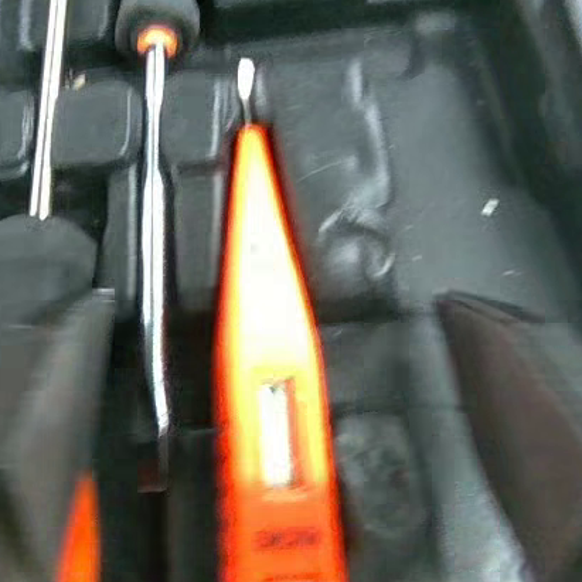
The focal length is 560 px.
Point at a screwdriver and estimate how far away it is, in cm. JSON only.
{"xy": [282, 547], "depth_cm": 7.9}
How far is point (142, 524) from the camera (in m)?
0.095
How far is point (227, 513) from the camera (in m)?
0.084
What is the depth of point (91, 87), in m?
0.112
